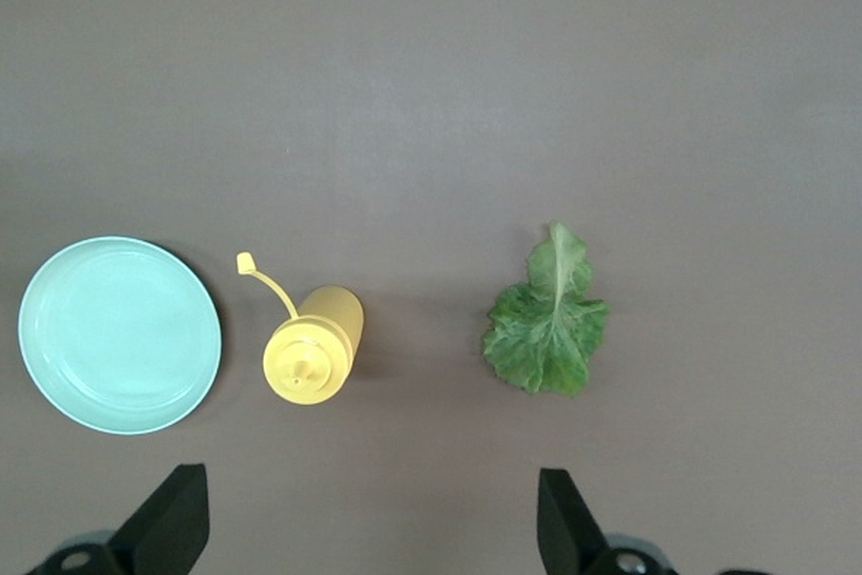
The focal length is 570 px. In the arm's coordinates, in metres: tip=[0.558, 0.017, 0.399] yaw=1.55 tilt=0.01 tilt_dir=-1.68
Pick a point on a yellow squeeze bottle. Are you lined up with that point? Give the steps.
Yellow squeeze bottle: at (310, 354)
Where the gripper would land: (405, 291)
Error right in the picture ≈ -0.063 m
Error up in the picture ≈ -0.019 m
Picture right, in the arm's axes = (cos(yaw), sin(yaw)) = (cos(1.55), sin(1.55)) = (0.021, 1.000)
Picture up, in the arm's axes = (-sin(yaw), cos(yaw)) = (-1.000, 0.021)
Move = error right × picture right + error up × picture up = -0.063 × (0.021, 1.000) + (-0.019) × (-1.000, 0.021) = (0.018, -0.063) m
Target = tip + move = (0.558, 0.017) + (0.018, -0.063) = (0.576, -0.046) m
Length of the move = √(0.018² + (-0.063)²) = 0.066 m
Lined up (within 0.02 m)? 0.066 ≥ 0.02, so no
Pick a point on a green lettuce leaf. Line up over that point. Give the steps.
Green lettuce leaf: at (543, 336)
Where the gripper would land: (405, 291)
Error right in the picture ≈ 0.135 m
Error up in the picture ≈ -0.045 m
Picture right, in the arm's axes = (cos(yaw), sin(yaw)) = (cos(1.55), sin(1.55)) = (0.021, 1.000)
Picture up, in the arm's axes = (-sin(yaw), cos(yaw)) = (-1.000, 0.021)
Move = error right × picture right + error up × picture up = 0.135 × (0.021, 1.000) + (-0.045) × (-1.000, 0.021) = (0.048, 0.134) m
Target = tip + move = (0.558, 0.017) + (0.048, 0.134) = (0.606, 0.151) m
Length of the move = √(0.048² + 0.134²) = 0.142 m
Lined up already (within 0.02 m)? 0.142 ≥ 0.02, so no
